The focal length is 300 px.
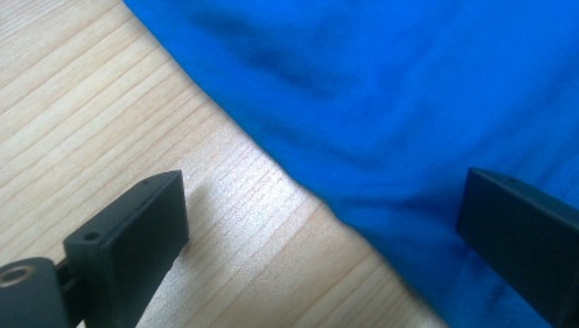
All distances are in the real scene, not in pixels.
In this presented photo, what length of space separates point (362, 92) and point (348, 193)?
4.0 cm

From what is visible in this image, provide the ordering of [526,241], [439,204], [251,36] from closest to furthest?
[526,241], [439,204], [251,36]

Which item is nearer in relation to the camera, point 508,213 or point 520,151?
point 508,213

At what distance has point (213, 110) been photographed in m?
0.115

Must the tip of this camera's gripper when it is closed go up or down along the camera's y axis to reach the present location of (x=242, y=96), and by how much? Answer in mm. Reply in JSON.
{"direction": "up", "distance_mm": 34}

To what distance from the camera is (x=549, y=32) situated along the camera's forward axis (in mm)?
121

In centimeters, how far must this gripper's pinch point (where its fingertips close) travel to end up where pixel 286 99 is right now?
3.4

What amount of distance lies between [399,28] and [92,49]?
128 millimetres

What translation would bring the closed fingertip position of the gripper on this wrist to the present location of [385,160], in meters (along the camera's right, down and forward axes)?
(0.025, -0.009, -0.005)

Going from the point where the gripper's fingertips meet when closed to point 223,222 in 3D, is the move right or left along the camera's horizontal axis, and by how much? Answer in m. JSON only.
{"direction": "left", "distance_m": 0.033}

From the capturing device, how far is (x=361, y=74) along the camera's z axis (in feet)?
0.382

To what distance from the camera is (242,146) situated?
111 millimetres

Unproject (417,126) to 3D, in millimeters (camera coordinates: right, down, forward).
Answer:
(48, -14, 112)

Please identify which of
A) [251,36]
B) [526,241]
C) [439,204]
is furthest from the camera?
[251,36]

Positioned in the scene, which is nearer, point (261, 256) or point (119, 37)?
point (261, 256)

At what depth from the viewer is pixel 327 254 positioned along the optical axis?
0.340ft

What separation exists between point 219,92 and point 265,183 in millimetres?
40

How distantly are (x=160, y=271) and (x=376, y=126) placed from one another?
85mm

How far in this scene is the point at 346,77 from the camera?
11.6 centimetres

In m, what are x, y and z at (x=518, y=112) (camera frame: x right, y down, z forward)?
(0.088, -0.020, 0.113)

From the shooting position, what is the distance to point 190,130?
4.43 inches

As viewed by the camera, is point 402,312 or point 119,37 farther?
point 119,37

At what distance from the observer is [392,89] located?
11.6 cm

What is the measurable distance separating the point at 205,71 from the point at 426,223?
9.9 centimetres

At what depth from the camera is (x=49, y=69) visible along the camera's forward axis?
0.120 metres

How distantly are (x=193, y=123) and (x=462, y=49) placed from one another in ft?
0.366

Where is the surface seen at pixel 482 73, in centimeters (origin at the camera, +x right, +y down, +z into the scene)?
(7.7, -3.6, 11.7)
